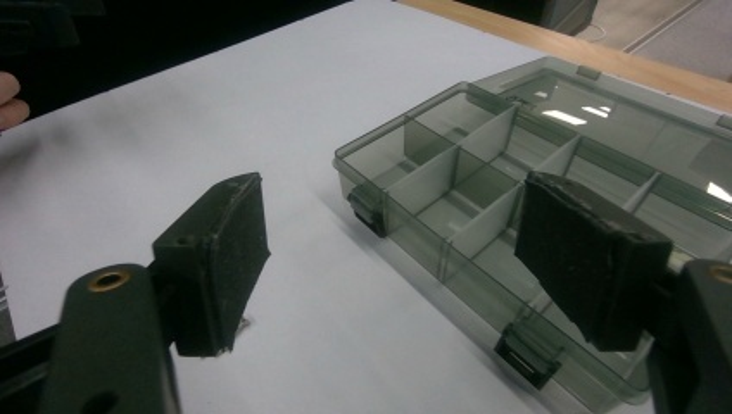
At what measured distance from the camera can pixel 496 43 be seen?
0.42 metres

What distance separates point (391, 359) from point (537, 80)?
297mm

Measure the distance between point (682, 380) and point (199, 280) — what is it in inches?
3.36

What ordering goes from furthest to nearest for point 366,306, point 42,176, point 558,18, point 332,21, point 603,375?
point 558,18, point 332,21, point 42,176, point 366,306, point 603,375

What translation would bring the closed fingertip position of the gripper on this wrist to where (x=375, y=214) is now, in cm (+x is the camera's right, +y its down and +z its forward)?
(-0.3, -0.2, 11.3)

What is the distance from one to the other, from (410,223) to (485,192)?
68 millimetres

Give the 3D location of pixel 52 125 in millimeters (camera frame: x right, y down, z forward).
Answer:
(-309, -81, 368)

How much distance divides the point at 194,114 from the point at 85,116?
0.12 m

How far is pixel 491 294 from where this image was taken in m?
0.18

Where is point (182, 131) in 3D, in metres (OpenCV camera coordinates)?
(-0.168, -0.069, 0.343)

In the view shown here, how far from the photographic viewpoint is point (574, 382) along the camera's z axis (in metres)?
0.17

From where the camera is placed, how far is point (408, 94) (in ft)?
1.18

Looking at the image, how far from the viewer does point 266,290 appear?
22.5cm

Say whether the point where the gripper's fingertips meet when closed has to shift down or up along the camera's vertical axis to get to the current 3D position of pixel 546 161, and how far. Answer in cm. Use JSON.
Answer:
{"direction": "up", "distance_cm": 3.4}

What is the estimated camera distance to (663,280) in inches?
2.78

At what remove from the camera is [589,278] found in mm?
78

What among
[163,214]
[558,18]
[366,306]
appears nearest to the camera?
[366,306]

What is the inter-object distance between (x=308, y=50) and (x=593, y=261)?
427 mm

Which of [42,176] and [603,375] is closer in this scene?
[603,375]

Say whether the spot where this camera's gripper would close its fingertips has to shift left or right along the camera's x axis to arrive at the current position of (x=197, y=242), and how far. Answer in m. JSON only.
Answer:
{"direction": "left", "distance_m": 0.039}

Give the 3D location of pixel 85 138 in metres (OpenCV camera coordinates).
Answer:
(-0.261, -0.063, 0.348)

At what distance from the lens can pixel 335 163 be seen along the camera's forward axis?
24.3 centimetres

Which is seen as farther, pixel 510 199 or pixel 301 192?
pixel 301 192

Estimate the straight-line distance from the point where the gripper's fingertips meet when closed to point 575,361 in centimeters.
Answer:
10.7

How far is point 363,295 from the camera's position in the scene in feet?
0.72

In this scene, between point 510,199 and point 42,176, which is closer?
point 510,199

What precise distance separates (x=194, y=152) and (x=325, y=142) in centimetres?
11.3
